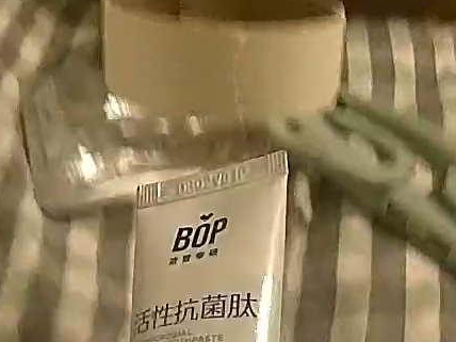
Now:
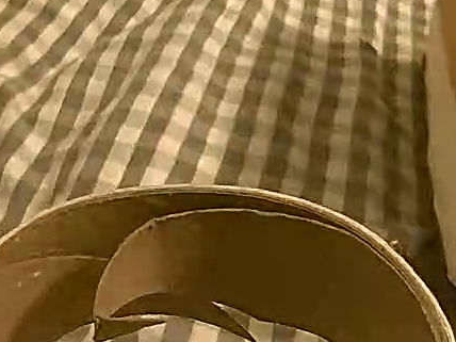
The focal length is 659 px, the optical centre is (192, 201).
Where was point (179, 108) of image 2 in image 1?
out of view
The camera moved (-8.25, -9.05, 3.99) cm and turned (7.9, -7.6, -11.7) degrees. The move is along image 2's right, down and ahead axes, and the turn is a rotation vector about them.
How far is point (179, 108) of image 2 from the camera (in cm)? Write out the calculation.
Match in image 1: out of view, so can't triangulate
Depth ≈ 29.7 cm
